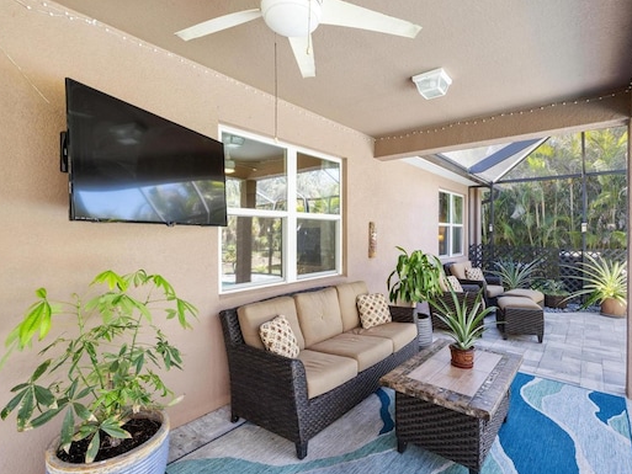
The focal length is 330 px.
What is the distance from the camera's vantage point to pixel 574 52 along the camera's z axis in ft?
7.35

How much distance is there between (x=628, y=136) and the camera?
2.75 metres

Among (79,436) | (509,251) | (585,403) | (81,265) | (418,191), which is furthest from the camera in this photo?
(509,251)

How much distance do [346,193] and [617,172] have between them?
5.47 meters

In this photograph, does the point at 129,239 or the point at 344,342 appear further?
the point at 344,342

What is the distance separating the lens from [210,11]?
2083 mm

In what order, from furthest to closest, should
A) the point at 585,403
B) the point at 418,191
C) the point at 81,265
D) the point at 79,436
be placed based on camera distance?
the point at 418,191 > the point at 585,403 > the point at 81,265 > the point at 79,436

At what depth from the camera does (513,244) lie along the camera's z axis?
7.95 metres

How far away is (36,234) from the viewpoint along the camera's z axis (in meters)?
2.04

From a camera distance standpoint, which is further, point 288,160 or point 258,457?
point 288,160

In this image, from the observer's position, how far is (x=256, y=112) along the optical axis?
315cm

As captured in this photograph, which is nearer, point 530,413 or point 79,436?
point 79,436

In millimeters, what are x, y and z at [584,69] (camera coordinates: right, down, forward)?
(2101, -1308, 2451)

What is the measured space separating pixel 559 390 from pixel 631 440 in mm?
691

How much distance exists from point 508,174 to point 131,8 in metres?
8.01

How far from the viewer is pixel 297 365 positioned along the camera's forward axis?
225 centimetres

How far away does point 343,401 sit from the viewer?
2559mm

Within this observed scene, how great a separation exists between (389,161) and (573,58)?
2.82m

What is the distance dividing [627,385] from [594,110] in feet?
8.24

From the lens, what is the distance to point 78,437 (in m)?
1.72

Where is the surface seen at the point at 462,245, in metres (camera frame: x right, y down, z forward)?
(3.55, 0.21, 7.76)

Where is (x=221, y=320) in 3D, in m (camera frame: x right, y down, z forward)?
(-0.76, 0.68, 2.78)

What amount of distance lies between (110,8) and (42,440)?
8.40 ft
